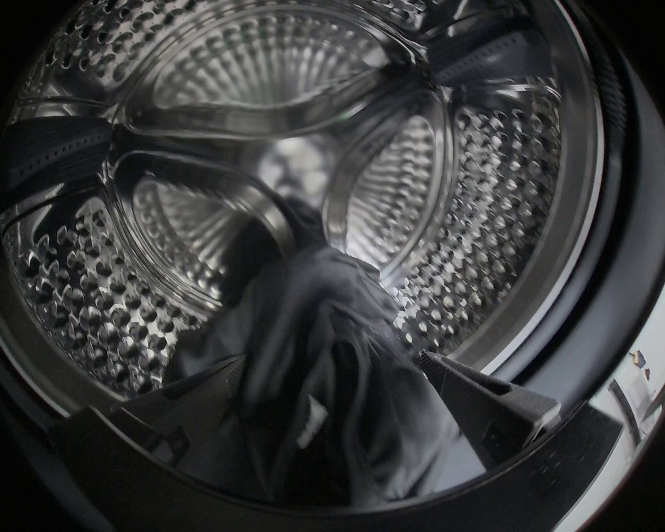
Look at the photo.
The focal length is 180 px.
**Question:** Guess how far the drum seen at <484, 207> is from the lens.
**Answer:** Approx. 18.9 centimeters.

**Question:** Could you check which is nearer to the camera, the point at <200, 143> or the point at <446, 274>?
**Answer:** The point at <200, 143>.

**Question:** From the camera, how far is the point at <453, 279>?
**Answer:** Approx. 22.3 centimeters.

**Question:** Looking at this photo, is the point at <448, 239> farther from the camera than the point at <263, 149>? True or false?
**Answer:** True.

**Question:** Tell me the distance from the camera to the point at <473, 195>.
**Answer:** Approx. 20.3 centimeters.

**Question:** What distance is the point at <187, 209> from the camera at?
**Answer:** Approx. 18.0 centimeters.

